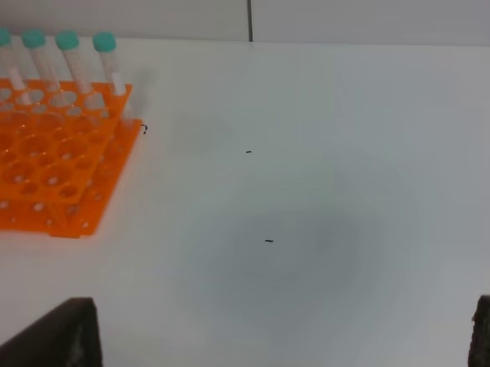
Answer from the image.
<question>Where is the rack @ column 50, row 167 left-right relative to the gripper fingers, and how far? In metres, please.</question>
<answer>To be in line with the rack @ column 50, row 167, the fingertips should slide 0.184 m to the left.</answer>
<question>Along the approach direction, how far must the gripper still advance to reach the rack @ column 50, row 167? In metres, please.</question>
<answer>The gripper's remaining advance to be level with the rack @ column 50, row 167 is 0.332 m.</answer>
